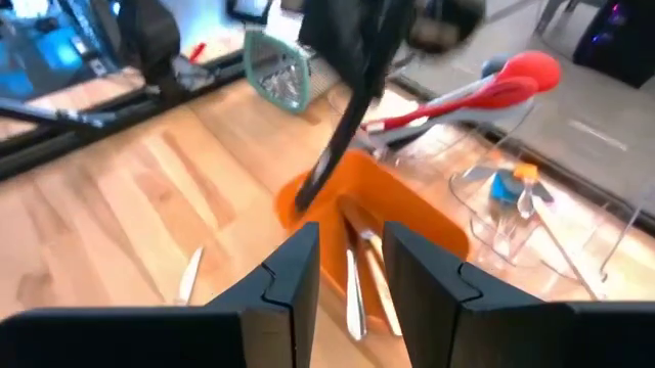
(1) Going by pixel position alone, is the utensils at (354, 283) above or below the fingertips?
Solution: below
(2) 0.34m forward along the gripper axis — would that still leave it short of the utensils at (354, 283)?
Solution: no
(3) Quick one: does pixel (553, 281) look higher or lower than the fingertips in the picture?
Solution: lower
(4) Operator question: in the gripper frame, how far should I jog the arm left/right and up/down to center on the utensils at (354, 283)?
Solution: right: 0.019m, then down: 0.169m
